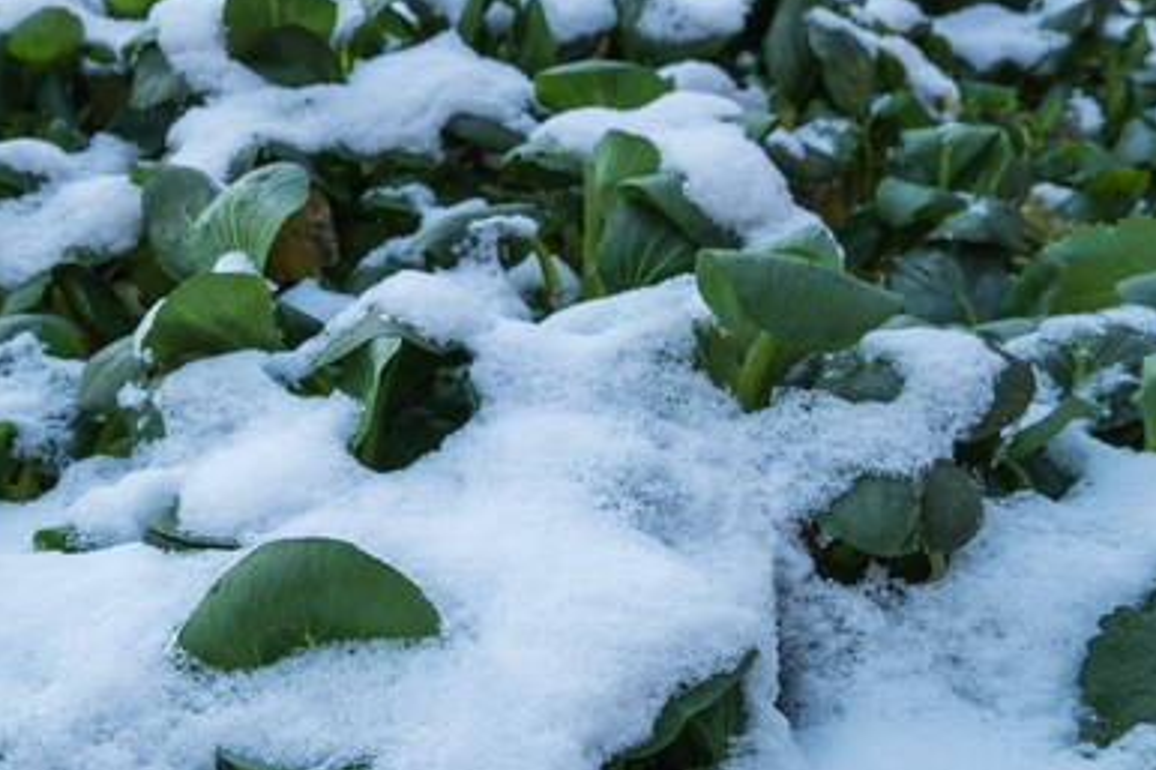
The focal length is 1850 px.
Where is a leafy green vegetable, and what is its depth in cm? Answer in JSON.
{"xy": [303, 603], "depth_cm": 70.5}
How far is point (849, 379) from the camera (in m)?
0.853
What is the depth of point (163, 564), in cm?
77.8
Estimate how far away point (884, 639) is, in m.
0.813
